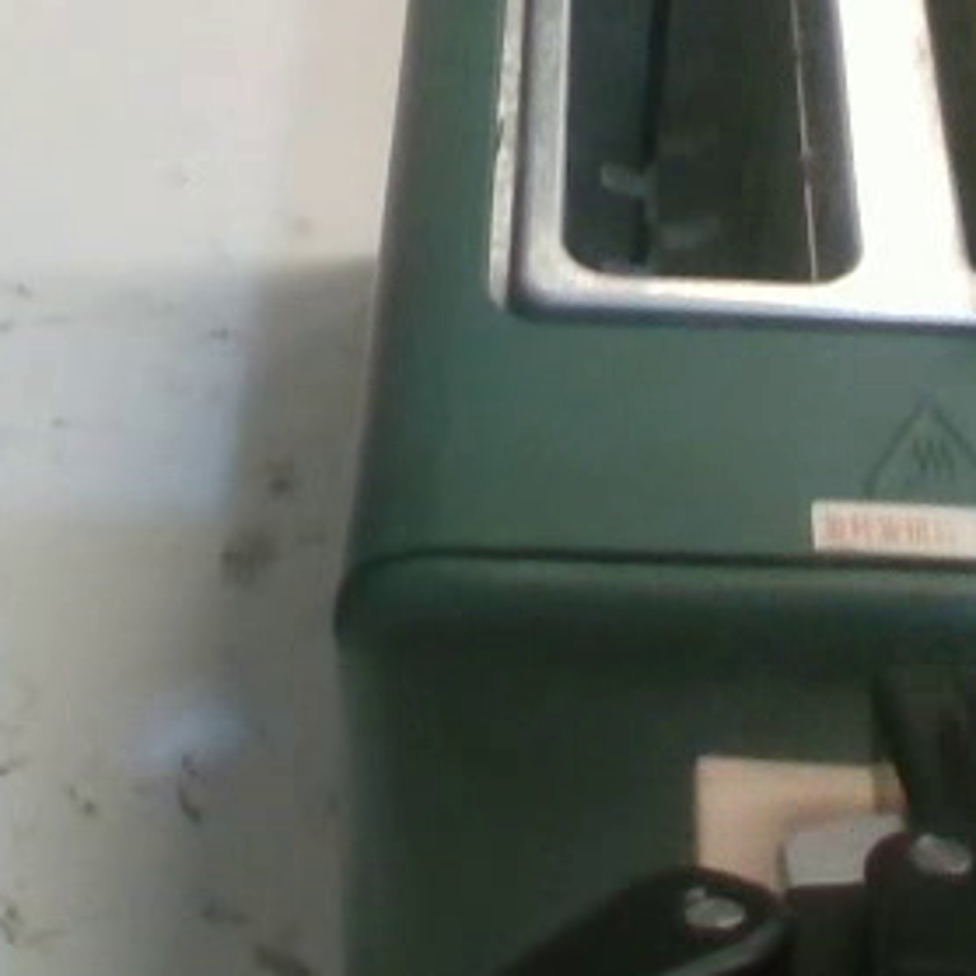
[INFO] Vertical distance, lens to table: 326 mm.
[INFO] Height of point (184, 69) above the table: 0 mm.
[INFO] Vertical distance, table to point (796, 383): 161 mm.
